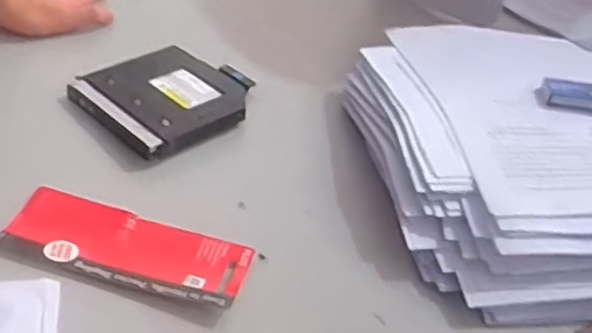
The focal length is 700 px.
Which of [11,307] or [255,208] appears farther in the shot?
[255,208]

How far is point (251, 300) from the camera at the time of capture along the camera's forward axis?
500 mm

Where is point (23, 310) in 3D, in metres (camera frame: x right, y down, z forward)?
(-0.184, 0.097, 0.459)

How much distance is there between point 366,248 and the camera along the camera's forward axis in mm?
561

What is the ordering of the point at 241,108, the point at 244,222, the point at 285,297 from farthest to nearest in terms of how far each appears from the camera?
the point at 241,108 → the point at 244,222 → the point at 285,297

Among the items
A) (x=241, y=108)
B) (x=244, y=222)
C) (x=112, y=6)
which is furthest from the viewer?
(x=112, y=6)

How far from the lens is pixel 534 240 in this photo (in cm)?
53.5

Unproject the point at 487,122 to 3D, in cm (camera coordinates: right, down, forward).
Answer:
(16.6, -3.7, 62.8)

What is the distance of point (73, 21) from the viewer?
0.75m

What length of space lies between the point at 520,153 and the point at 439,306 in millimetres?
158

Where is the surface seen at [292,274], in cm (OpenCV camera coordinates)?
(-0.3, 8.1, 52.9)

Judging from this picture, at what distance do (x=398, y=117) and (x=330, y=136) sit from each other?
0.07m

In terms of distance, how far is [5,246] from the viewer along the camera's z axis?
19.66 inches

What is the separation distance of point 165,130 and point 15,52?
0.20m

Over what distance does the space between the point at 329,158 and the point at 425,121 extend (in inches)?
3.51

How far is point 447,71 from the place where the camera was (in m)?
0.73

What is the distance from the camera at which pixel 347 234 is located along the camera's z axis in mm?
569

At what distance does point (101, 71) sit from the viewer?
669mm

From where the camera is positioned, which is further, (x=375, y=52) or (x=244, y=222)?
(x=375, y=52)

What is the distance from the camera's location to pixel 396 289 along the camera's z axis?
1.767 feet

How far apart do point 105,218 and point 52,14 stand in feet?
0.99

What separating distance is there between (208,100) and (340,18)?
18.18 inches

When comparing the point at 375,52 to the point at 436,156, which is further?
the point at 375,52
